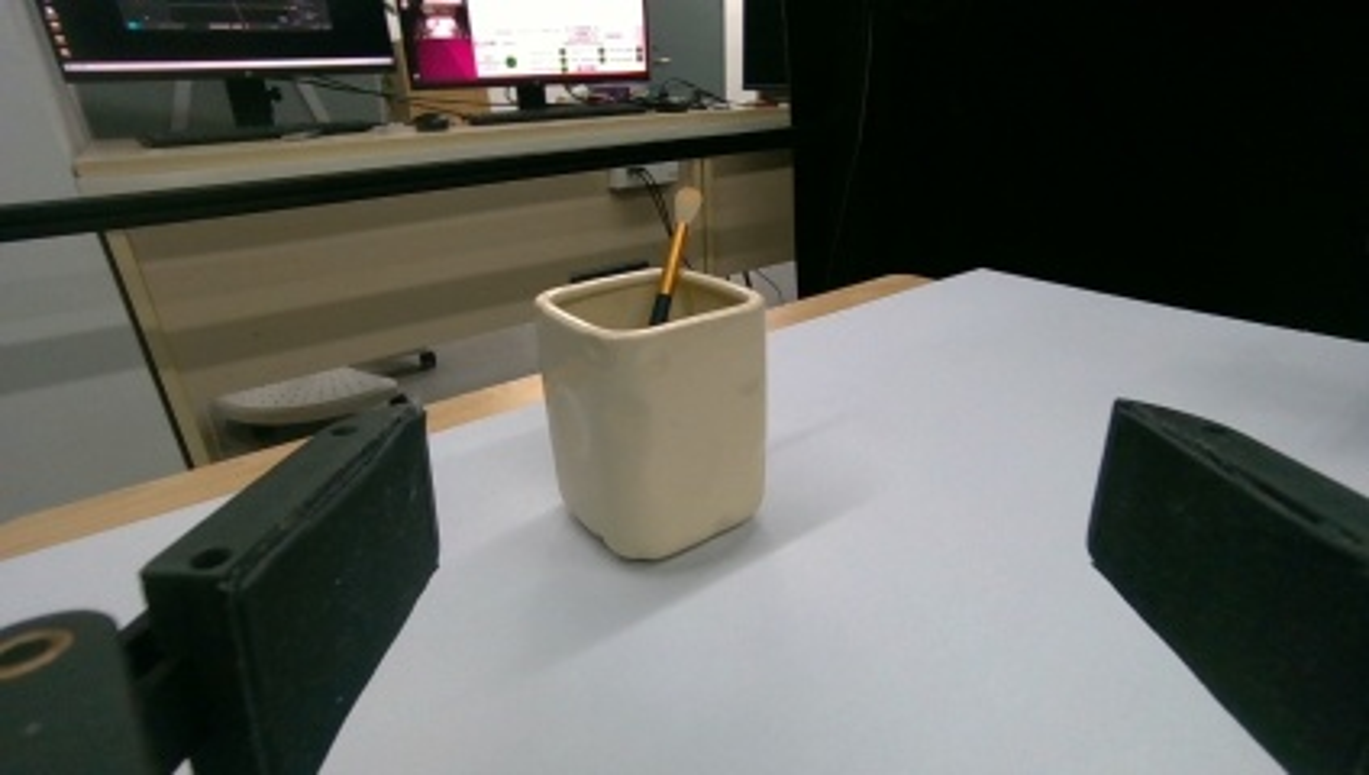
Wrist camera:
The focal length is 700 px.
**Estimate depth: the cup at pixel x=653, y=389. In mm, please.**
269

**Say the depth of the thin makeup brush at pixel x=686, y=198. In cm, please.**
33.0

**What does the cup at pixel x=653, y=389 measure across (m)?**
0.092

